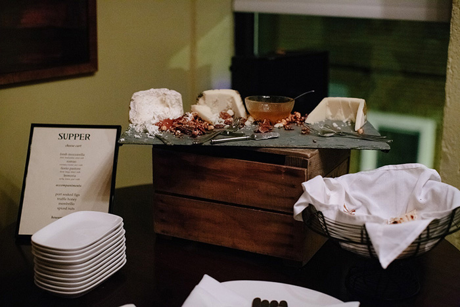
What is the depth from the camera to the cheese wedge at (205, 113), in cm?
151.8
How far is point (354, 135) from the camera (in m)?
1.38
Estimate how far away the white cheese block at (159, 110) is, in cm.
152.0
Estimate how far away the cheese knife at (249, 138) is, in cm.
133.3
